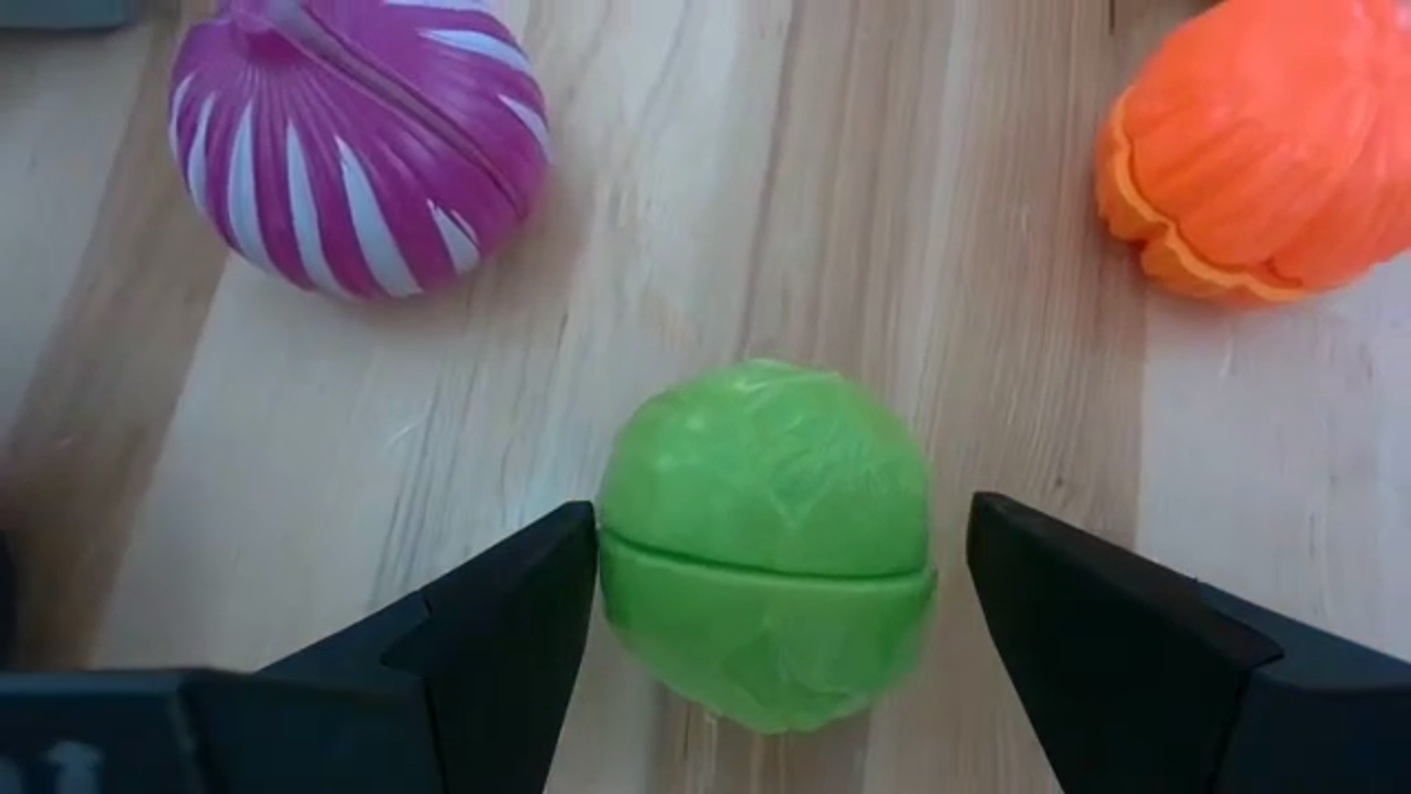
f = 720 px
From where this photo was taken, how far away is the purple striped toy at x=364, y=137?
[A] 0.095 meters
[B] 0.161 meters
[A]
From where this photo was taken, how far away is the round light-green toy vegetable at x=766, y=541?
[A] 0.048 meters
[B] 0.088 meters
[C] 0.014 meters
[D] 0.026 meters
[B]
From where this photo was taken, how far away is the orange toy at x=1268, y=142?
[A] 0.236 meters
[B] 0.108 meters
[B]
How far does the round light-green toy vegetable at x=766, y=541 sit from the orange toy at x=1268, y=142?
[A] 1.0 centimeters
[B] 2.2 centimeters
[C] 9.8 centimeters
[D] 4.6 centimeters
[C]
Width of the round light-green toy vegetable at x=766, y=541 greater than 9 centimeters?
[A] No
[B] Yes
[A]
